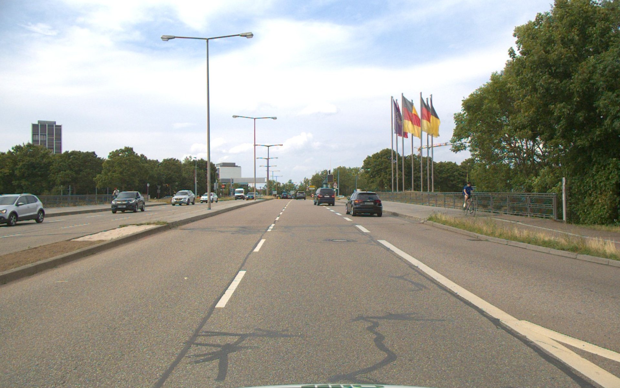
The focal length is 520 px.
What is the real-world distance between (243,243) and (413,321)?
8928mm

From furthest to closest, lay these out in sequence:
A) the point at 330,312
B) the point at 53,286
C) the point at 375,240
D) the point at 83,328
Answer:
the point at 375,240
the point at 53,286
the point at 330,312
the point at 83,328

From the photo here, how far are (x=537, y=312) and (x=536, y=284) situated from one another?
7.64 feet

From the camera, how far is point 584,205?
818 inches

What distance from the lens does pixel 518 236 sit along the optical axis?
633 inches

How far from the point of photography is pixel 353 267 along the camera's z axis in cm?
1028

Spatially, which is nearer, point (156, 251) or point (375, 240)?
point (156, 251)

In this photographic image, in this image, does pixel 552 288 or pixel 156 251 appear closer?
pixel 552 288

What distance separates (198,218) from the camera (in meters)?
24.0

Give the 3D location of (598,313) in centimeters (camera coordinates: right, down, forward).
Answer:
(365, 151, 672)

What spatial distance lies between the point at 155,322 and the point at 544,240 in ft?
39.7

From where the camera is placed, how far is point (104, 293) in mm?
7621

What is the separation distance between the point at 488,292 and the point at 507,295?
29cm

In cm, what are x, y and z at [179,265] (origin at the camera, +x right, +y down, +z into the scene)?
(-269, 140, 1031)

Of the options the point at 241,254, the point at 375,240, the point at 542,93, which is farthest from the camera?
the point at 542,93

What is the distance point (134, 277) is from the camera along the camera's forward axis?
29.0 ft

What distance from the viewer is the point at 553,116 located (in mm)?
19362

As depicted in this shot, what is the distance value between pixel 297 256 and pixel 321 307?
509 centimetres

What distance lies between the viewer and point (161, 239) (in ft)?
49.4

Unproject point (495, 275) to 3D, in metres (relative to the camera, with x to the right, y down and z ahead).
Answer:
(3.32, 1.49, 9.59)

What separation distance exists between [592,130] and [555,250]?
263 inches

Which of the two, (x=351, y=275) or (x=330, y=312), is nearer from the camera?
(x=330, y=312)

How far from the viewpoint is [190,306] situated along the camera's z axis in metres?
6.85
